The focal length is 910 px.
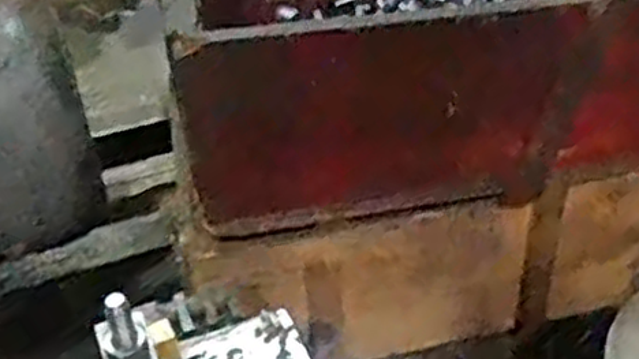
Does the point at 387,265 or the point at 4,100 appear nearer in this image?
the point at 4,100

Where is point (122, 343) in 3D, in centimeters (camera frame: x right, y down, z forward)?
(-9.7, 8.0, 46.6)

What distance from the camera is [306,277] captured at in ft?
2.186

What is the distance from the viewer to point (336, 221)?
25.57 inches

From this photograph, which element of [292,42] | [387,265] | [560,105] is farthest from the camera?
[387,265]

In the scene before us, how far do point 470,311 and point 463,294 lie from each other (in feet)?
0.072

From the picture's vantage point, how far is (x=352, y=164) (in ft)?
2.037

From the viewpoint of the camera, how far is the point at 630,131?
633 millimetres

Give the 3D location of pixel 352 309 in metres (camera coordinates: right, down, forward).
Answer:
(0.026, 0.098, 0.696)

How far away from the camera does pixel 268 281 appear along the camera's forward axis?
662mm

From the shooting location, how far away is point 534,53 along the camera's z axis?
583 millimetres

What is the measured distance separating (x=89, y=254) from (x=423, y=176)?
15.50 inches

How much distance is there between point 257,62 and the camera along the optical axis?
0.550 m

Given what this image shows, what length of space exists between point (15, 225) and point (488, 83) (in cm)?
33.8

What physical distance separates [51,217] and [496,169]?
1.035 ft

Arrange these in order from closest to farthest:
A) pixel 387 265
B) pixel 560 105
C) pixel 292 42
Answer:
1. pixel 292 42
2. pixel 560 105
3. pixel 387 265

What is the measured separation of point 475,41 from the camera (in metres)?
0.566

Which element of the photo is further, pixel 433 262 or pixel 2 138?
pixel 433 262

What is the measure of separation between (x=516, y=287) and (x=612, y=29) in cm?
23.5

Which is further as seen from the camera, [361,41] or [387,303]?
[387,303]

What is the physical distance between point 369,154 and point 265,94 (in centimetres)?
8.9

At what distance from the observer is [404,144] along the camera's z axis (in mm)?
612

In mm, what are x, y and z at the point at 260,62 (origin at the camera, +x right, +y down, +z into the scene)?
(-35, -71, 551)
